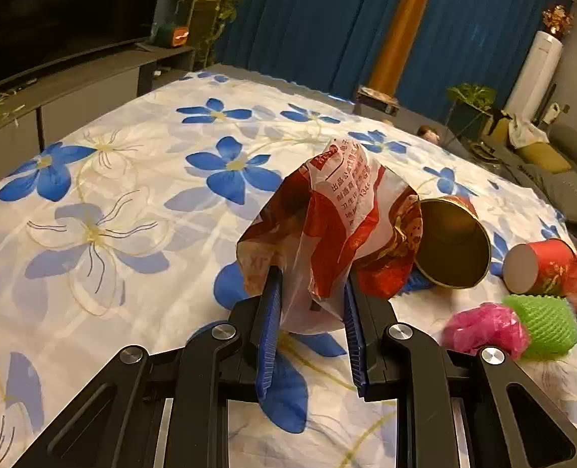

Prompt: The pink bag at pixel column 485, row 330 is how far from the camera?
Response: 15.0 cm.

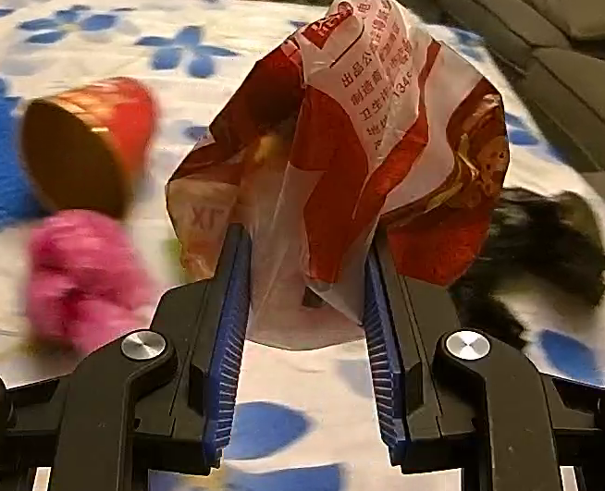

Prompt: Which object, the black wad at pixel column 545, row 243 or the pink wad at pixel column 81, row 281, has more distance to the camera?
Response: The black wad.

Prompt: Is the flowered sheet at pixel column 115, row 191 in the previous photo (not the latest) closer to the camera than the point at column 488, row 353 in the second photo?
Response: Nope.

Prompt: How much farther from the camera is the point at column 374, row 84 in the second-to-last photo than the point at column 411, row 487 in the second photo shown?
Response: 253.9 cm.

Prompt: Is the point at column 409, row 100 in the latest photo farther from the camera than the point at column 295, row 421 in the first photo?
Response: Nope.

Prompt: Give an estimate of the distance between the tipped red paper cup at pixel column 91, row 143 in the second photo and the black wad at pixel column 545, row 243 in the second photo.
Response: 25.9 cm.

